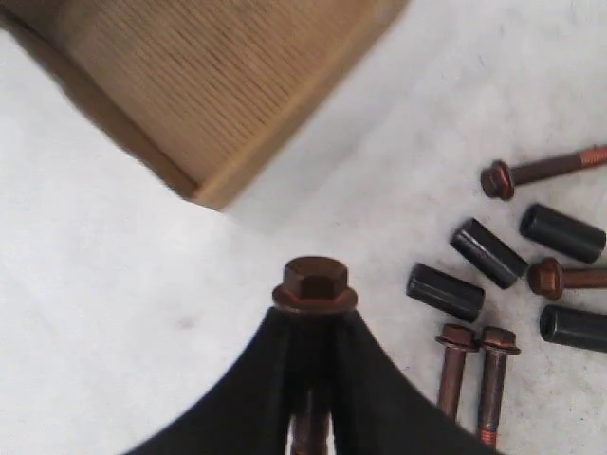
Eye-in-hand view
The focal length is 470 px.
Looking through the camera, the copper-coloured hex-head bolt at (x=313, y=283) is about 0.105 m away.
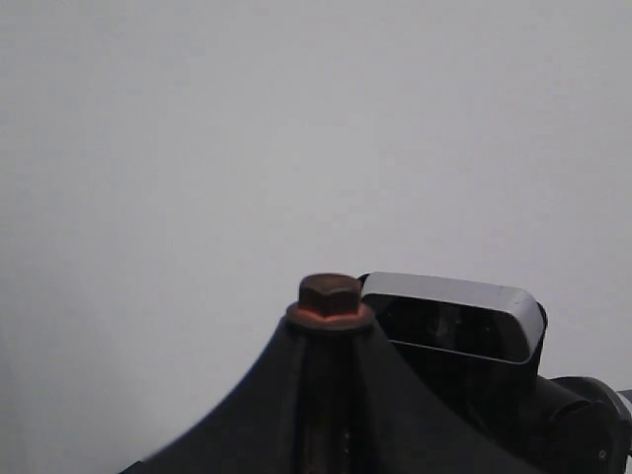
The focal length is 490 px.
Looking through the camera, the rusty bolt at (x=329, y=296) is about 0.106 m away.
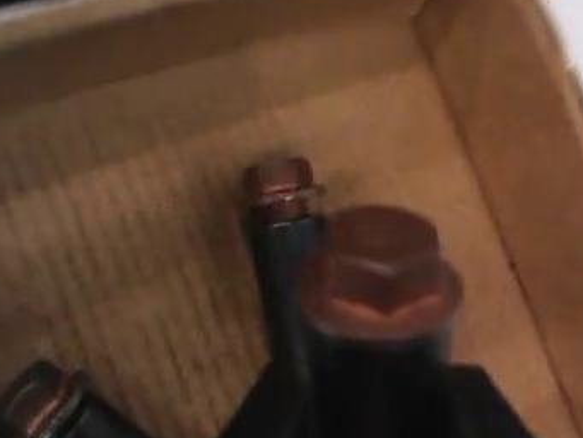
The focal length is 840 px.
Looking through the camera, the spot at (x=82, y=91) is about 0.172 m away.
